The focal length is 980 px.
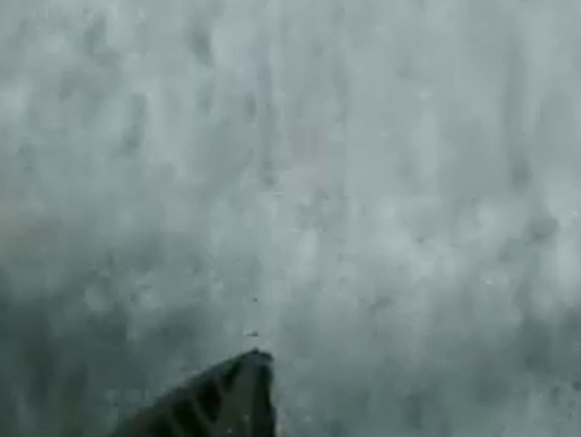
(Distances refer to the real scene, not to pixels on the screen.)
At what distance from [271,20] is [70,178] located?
0.122 feet

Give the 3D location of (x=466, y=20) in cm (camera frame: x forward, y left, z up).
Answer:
(14.5, -2.6, 3.0)

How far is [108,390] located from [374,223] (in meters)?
0.044

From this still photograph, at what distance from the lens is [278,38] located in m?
0.145

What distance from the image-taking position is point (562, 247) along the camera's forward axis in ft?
0.458

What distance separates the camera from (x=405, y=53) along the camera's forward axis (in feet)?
0.475

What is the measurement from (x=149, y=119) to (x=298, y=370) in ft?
0.138

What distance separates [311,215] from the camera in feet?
0.464

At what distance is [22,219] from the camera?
0.467 ft

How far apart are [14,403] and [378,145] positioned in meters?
0.062

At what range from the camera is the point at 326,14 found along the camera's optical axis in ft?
0.478

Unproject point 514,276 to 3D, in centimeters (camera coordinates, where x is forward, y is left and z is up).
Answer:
(13.9, -3.2, -0.8)

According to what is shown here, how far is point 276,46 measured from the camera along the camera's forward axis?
0.476 ft

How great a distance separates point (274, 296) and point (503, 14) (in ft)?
0.177

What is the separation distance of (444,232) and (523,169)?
1.5 cm

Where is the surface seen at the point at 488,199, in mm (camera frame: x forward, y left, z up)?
(141, -29, 3)

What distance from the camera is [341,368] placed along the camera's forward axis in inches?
5.43

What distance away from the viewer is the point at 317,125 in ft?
0.470
